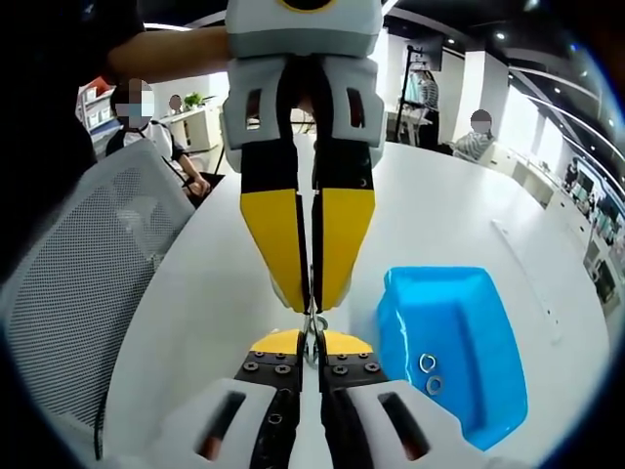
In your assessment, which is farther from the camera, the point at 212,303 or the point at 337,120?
the point at 212,303

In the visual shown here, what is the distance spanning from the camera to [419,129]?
1866 mm

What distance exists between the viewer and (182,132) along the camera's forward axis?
2.662 metres

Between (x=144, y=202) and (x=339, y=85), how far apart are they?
0.973 ft

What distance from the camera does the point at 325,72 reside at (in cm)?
8.0

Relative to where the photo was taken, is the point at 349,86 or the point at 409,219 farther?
the point at 409,219

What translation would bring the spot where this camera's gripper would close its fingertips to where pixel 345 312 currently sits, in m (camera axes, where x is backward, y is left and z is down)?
(-0.061, -0.026, 0.008)

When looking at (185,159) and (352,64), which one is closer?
(352,64)

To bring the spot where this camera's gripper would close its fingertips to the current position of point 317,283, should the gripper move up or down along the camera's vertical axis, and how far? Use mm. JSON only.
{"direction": "up", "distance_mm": 45}

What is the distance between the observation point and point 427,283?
0.165 meters

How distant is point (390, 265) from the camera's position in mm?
231

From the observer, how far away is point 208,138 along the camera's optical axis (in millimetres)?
2711

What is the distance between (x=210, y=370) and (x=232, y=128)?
6.99 inches

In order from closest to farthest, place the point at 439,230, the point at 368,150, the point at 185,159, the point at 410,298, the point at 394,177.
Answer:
the point at 368,150
the point at 410,298
the point at 439,230
the point at 394,177
the point at 185,159

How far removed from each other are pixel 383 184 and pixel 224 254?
31.9 cm

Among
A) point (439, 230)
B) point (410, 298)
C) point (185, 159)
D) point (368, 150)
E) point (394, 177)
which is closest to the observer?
point (368, 150)

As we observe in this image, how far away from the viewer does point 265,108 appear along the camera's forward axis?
2.98 inches

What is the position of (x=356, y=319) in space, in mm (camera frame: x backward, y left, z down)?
(-180, -40, 76)

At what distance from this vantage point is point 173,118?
2.200 meters

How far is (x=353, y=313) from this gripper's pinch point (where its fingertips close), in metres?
0.069

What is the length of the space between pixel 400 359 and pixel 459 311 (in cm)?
11.8

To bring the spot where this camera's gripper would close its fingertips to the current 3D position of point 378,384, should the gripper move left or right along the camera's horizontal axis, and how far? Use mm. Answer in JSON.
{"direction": "right", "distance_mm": 19}

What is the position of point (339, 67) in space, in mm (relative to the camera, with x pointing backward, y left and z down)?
(-80, -13, -89)

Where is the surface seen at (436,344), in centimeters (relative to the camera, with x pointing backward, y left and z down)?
(-15.3, -11.6, 10.0)

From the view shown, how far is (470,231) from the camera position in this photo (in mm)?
289

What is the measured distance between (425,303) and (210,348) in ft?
0.691

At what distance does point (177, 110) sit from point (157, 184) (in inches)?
152.20
